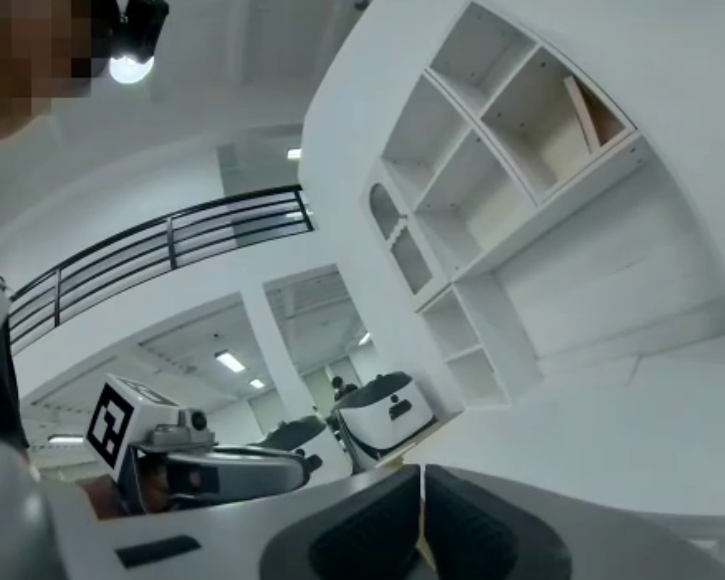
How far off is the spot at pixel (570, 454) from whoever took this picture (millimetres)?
Maybe 312 mm.
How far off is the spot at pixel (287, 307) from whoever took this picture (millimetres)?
Maybe 3532 mm.
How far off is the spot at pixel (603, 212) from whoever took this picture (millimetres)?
Maybe 534 mm.
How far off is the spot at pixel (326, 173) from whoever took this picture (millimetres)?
Maybe 2407 mm.
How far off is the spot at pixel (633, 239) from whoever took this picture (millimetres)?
Maybe 463 mm.
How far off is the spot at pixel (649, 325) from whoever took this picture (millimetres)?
Maybe 430 mm.
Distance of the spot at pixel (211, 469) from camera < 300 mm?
yes
